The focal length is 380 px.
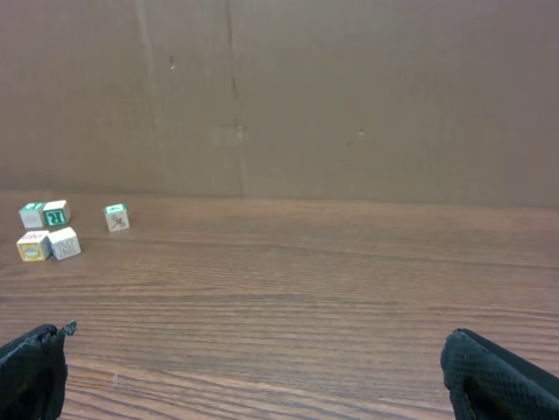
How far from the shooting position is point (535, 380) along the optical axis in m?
0.07

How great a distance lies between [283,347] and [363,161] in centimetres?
34.8

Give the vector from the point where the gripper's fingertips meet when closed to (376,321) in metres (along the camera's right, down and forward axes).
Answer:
(0.098, 0.073, 0.273)

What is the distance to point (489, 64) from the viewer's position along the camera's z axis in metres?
0.51

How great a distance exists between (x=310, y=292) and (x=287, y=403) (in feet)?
0.46

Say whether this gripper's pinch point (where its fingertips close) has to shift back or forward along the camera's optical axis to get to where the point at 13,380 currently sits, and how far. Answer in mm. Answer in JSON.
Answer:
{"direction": "back", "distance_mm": 19}

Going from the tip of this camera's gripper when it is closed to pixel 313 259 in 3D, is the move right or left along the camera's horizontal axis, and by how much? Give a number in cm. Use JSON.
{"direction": "right", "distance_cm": 4.6}

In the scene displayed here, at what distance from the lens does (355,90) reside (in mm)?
553

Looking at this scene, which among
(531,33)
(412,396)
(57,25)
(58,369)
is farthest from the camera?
(57,25)

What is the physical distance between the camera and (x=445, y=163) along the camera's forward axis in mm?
577

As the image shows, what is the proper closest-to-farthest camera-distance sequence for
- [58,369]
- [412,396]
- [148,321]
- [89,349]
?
[58,369]
[412,396]
[89,349]
[148,321]

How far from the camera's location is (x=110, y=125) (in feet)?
2.14

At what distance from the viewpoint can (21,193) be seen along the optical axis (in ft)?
2.36

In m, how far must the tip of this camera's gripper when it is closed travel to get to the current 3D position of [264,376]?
0.24

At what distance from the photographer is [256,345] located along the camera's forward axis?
0.34m

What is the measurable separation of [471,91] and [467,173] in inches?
4.70

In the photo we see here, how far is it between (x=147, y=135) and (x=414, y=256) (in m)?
0.47

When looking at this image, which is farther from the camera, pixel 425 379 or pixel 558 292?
pixel 558 292

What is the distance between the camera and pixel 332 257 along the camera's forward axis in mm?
473

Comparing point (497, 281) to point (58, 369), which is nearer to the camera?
point (58, 369)

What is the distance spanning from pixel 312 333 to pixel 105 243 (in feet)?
1.09

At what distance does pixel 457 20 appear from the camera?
1.624 feet

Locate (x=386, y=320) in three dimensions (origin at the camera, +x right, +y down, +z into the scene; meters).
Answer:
(0.103, 0.106, 0.369)

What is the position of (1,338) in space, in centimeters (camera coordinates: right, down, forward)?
(-27.2, 12.6, 35.6)

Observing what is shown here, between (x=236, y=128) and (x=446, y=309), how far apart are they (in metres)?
0.40

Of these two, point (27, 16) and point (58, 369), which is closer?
point (58, 369)

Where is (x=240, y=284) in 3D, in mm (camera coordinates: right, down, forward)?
(-45, 84, 429)
